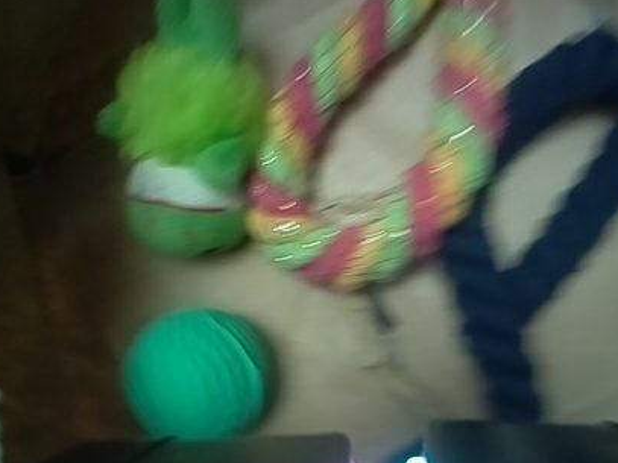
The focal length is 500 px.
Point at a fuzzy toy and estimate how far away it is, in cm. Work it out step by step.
Pixel: (184, 116)
Opposite edges: (116, 98), (264, 124)
Apparent size = √((264 - 116)² + (124 - 98)²) = 150 px
True size ≈ 4.0 cm
Depth = focal length × true size / apparent size = 500 × 4.0 / 150 = 13.3 cm
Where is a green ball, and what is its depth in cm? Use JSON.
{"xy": [198, 374], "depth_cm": 13.9}
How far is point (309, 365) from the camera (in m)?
0.162
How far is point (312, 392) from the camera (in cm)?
16.3
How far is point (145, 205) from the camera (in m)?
0.133
